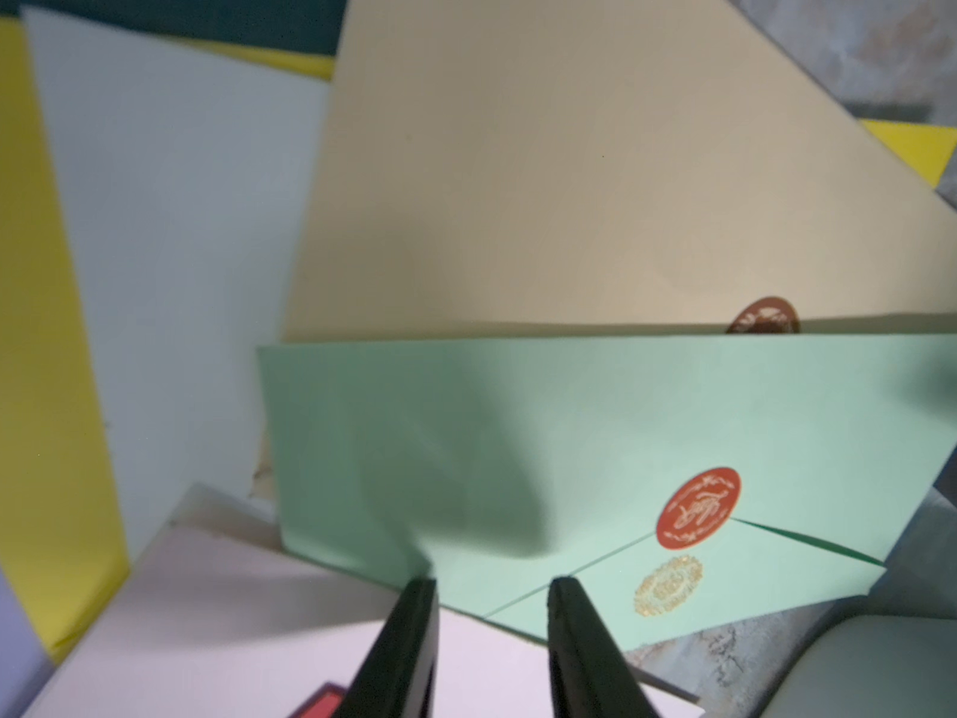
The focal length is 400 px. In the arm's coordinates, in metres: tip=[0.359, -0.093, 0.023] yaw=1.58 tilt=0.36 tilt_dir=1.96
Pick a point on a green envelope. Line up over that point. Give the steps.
Green envelope: at (497, 465)
Where the gripper would land: (476, 551)
Gap right in the picture ≈ 0.005 m
Gap up in the picture ≈ 0.025 m
Picture right, in the arm's axes = (cos(yaw), sin(yaw)) = (cos(1.58), sin(1.58)) = (-0.009, 1.000)
Picture up, in the arm's axes = (-sin(yaw), cos(yaw)) = (-1.000, -0.009)
Move = gap right * picture right + gap up * picture up = 0.005 * (-0.009, 1.000) + 0.025 * (-1.000, -0.009) = (-0.025, 0.005) m
Target = tip + move = (0.359, -0.093) + (-0.025, 0.005) = (0.334, -0.088) m
Length of the move = sqrt((-0.025)^2 + 0.005^2) = 0.025 m
Already lined up (within 0.02 m)? 0.025 >= 0.02, so no
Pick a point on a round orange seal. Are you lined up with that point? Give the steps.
Round orange seal: at (701, 504)
Where the gripper would land: (476, 551)
Gap right in the picture ≈ 0.071 m
Gap up in the picture ≈ -0.001 m
Picture right, in the arm's axes = (cos(yaw), sin(yaw)) = (cos(1.58), sin(1.58)) = (-0.009, 1.000)
Picture up, in the arm's axes = (-sin(yaw), cos(yaw)) = (-1.000, -0.009)
Move = gap right * picture right + gap up * picture up = 0.071 * (-0.009, 1.000) + (-0.001) * (-1.000, -0.009) = (0.000, 0.071) m
Target = tip + move = (0.359, -0.093) + (0.000, 0.071) = (0.359, -0.022) m
Length of the move = sqrt(0.000^2 + 0.071^2) = 0.071 m
Lined up (within 0.02 m)? 0.071 >= 0.02, so no
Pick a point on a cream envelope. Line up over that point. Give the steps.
Cream envelope: at (581, 166)
Where the gripper would land: (476, 551)
Gap right in the picture ≈ 0.023 m
Gap up in the picture ≈ 0.088 m
Picture right, in the arm's axes = (cos(yaw), sin(yaw)) = (cos(1.58), sin(1.58)) = (-0.009, 1.000)
Picture up, in the arm's axes = (-sin(yaw), cos(yaw)) = (-1.000, -0.009)
Move = gap right * picture right + gap up * picture up = 0.023 * (-0.009, 1.000) + 0.088 * (-1.000, -0.009) = (-0.088, 0.022) m
Target = tip + move = (0.359, -0.093) + (-0.088, 0.022) = (0.271, -0.071) m
Length of the move = sqrt((-0.088)^2 + 0.022^2) = 0.091 m
Already lined up (within 0.02 m)? 0.091 >= 0.02, so no
